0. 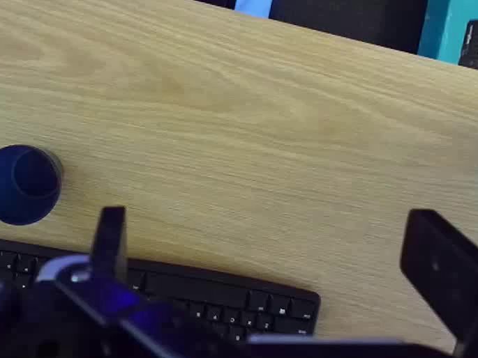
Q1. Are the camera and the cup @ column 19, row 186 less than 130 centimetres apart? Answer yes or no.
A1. Yes.

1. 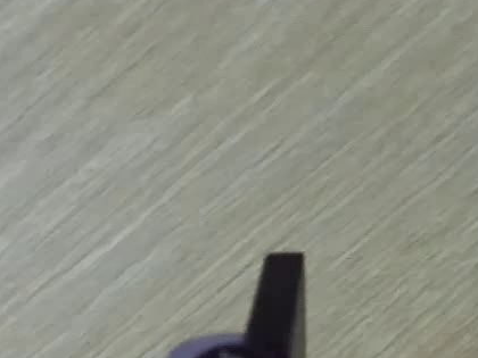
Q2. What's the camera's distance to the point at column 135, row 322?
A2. Around 29.0 centimetres.

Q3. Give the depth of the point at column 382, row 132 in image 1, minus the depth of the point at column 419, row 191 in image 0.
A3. -35.0 centimetres.

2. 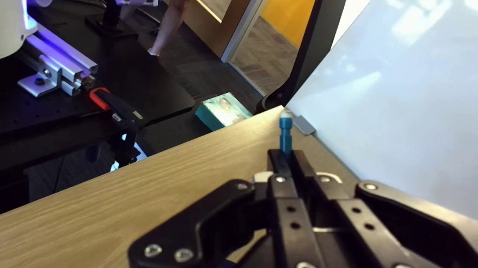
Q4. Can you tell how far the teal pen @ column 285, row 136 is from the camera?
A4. Around 16.7 centimetres.

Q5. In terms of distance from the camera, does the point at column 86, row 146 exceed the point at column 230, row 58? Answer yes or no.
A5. No.

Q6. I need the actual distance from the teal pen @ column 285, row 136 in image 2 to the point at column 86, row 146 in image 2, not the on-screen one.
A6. Around 33.0 centimetres.

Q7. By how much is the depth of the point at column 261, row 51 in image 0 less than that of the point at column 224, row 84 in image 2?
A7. 159.5 centimetres.

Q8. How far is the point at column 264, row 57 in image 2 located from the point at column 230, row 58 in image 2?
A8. Around 57.5 centimetres.

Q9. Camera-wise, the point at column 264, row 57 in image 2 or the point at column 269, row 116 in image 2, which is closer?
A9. The point at column 269, row 116 in image 2.

